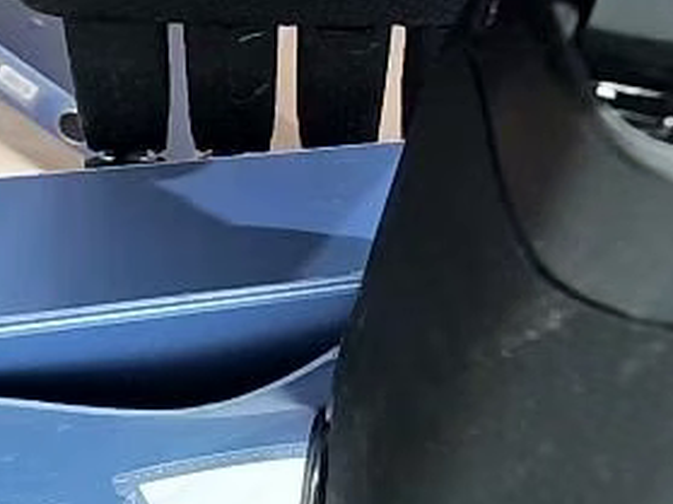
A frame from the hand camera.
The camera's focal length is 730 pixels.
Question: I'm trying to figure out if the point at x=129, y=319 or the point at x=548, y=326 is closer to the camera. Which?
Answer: The point at x=548, y=326.

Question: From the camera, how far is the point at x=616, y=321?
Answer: Approximately 0.06 m.

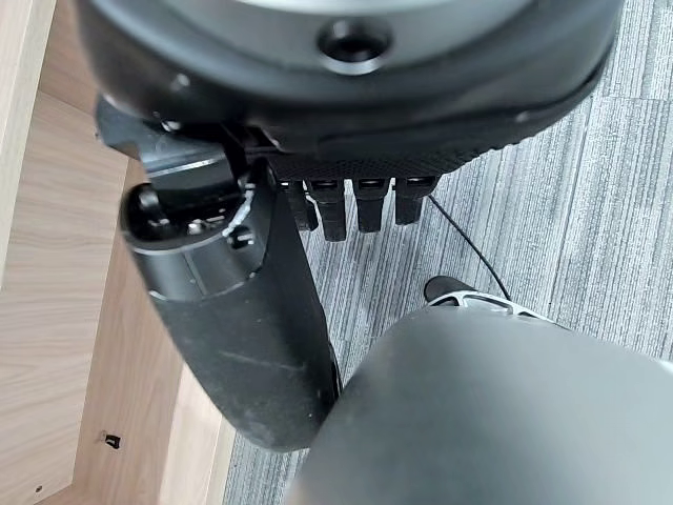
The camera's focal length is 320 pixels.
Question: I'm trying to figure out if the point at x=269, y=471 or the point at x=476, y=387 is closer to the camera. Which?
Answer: The point at x=476, y=387.

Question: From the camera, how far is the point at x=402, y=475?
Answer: Approximately 0.06 m.

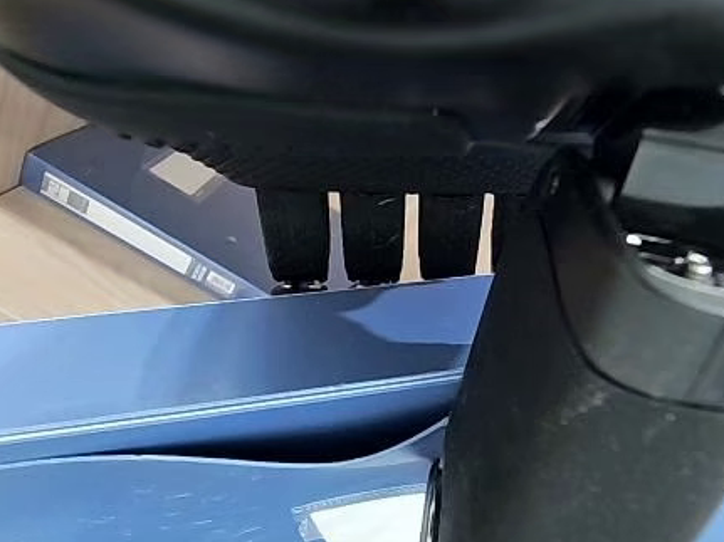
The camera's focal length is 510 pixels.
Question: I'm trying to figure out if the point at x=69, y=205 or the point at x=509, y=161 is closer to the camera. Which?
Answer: The point at x=509, y=161.

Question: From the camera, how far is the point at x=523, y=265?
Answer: Approximately 0.06 m.

